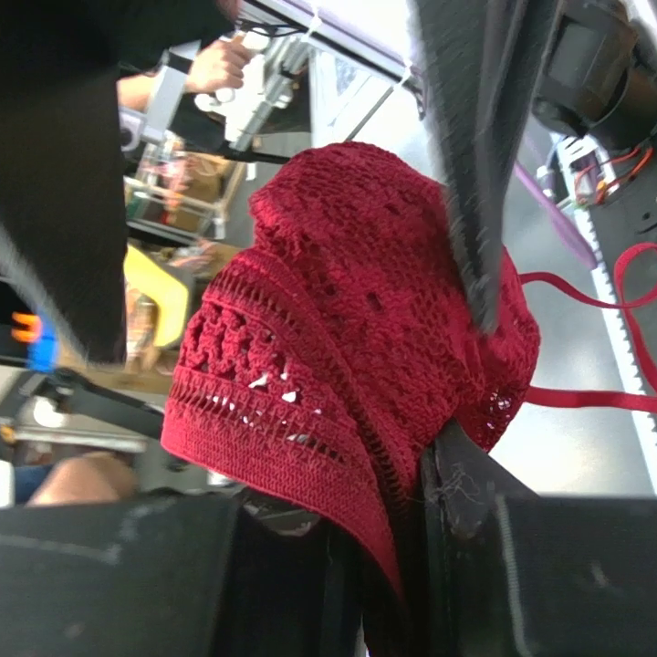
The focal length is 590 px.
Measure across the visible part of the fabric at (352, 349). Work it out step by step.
Real size ~ 6.2 cm
Edges: (218, 275), (502, 433)
Size in the image = sqrt((502 - 218)**2 + (433 - 275)**2) = 325 px
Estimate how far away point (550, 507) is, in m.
0.034
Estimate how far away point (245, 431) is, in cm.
8.1
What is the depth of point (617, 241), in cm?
50.2
